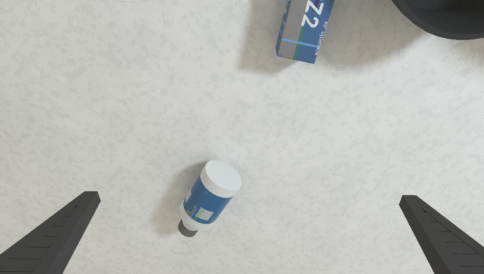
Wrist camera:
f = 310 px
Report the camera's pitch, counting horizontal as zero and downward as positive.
~60°

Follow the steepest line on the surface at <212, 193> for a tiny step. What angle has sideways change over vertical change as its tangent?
~77°

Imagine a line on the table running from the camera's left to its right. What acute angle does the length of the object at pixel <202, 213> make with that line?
~61°

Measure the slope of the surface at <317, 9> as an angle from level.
~0°

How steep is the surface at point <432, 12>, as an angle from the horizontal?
~77°

